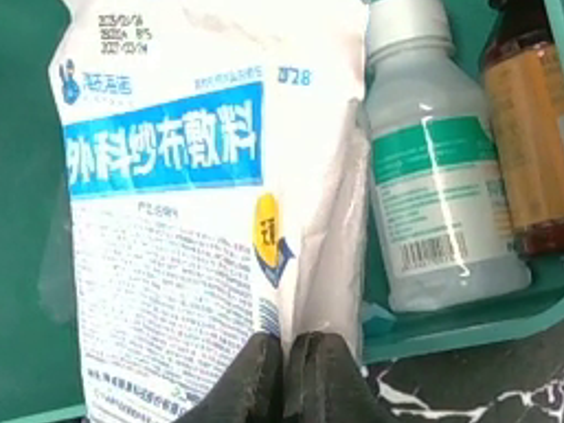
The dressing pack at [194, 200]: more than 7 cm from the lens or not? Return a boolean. true
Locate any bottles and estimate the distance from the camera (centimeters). [446, 189], 25.5 cm
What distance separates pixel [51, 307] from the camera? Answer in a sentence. I'd estimate 28.8 cm.
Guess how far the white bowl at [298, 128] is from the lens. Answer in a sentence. I don't see the white bowl anywhere in the frame.
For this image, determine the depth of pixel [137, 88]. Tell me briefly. 17.1 cm.
